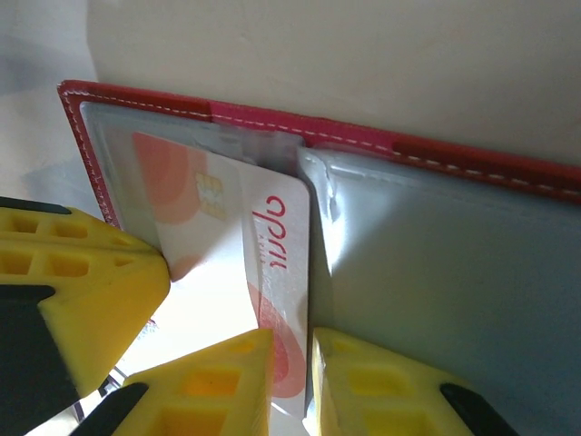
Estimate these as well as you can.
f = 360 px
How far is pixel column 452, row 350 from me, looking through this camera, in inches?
3
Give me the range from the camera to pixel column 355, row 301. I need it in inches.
3
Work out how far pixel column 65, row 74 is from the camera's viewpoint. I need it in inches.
4
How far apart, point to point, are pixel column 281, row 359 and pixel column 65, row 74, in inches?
4
